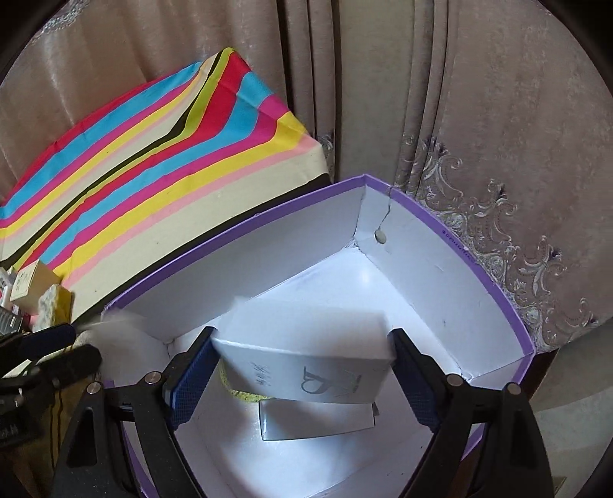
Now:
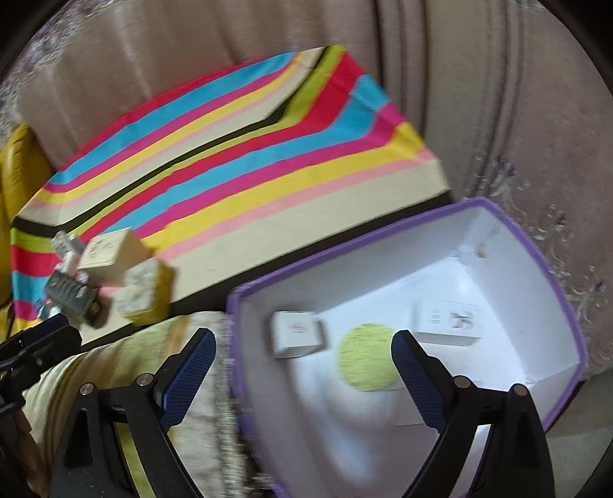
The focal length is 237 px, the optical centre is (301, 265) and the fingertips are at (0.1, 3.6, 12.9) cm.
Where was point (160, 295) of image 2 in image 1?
[58, 318]
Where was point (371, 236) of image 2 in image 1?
[223, 234]
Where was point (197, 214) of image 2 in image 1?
[94, 238]
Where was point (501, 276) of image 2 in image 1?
[407, 261]
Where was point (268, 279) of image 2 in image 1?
[127, 293]
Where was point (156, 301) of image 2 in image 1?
[53, 323]
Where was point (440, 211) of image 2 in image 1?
[308, 196]
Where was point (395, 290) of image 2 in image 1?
[282, 292]
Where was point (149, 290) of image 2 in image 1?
[49, 314]
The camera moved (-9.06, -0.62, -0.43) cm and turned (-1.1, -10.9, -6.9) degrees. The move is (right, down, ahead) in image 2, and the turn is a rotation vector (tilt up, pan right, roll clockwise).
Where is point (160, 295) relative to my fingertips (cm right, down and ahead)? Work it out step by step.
In image 1: (58, 318)
Lens distortion: too large to triangulate
Estimated depth ≈ 19.1 cm
Right of the camera ≈ -13.1 cm
Down from the camera ≈ 2.8 cm
Offset = (right, down, depth) − fingertips = (-13.1, 2.8, 19.1) − (0.1, 3.6, 12.9) = (-13.2, -0.8, 6.2) cm
If I closed now, would that point be between the fingertips? no
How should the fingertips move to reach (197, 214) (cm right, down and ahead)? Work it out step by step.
In image 1: (94, 238)
Lens distortion: too large to triangulate
Estimated depth ≈ 27.5 cm
Right of the camera ≈ -13.3 cm
Down from the camera ≈ -6.4 cm
Offset = (right, down, depth) − fingertips = (-13.3, -6.4, 27.5) − (0.1, 3.6, 12.9) = (-13.4, -10.0, 14.6) cm
If I closed now, would that point be between the fingertips? no
